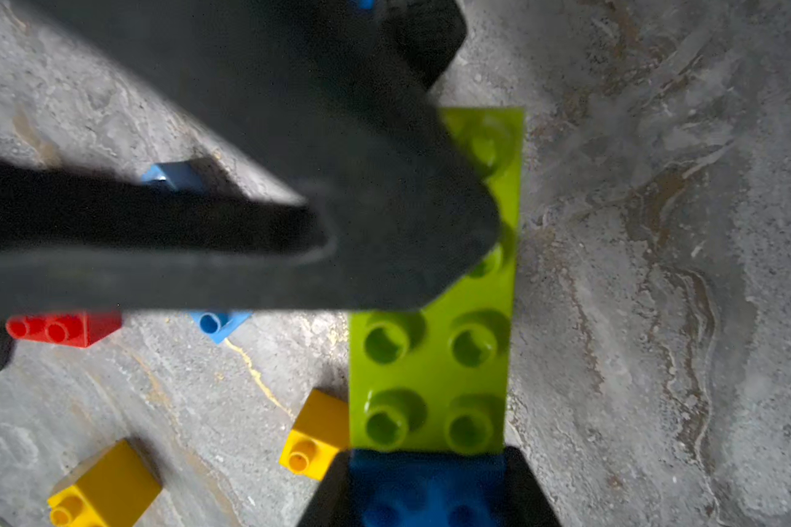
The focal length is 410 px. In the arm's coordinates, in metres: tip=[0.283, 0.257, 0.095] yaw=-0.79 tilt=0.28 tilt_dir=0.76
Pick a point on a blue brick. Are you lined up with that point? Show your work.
Blue brick: pixel (427, 501)
Where the gripper would land: (430, 477)
Offset right in the picture ≈ -0.001 m
Offset up in the picture ≈ 0.005 m, ignoring height (the point only appears below the landing spot because of the viewpoint)
Picture right, in the arm's axes = (cos(yaw), sin(yaw)) = (cos(-0.79), sin(-0.79)) = (0.704, -0.710)
Picture up, in the arm's axes = (-sin(yaw), cos(yaw)) = (0.710, 0.704)
Move = offset right · picture right + offset up · picture up = -0.001 · (0.704, -0.710) + 0.005 · (0.710, 0.704) = (0.003, 0.004) m
Goal = tip + move = (0.283, 0.257) + (0.003, 0.004) = (0.286, 0.261) m
Distance to move = √(0.003² + 0.004²) = 0.005 m
Lined up (within 0.02 m)? 0.005 < 0.02, so yes
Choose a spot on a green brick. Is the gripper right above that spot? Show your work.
Green brick: pixel (431, 355)
Where the gripper would land: (430, 477)
Offset right in the picture ≈ -0.001 m
Offset up in the picture ≈ 0.033 m
Picture right, in the arm's axes = (cos(yaw), sin(yaw)) = (cos(-0.79), sin(-0.79)) = (0.704, -0.710)
Picture up, in the arm's axes = (-sin(yaw), cos(yaw)) = (0.710, 0.704)
Move = offset right · picture right + offset up · picture up = -0.001 · (0.704, -0.710) + 0.033 · (0.710, 0.704) = (0.023, 0.024) m
Goal = tip + move = (0.283, 0.257) + (0.023, 0.024) = (0.306, 0.281) m
Distance to move = √(0.023² + 0.024²) = 0.033 m
Lined up (within 0.02 m)? 0.033 ≥ 0.02, so no
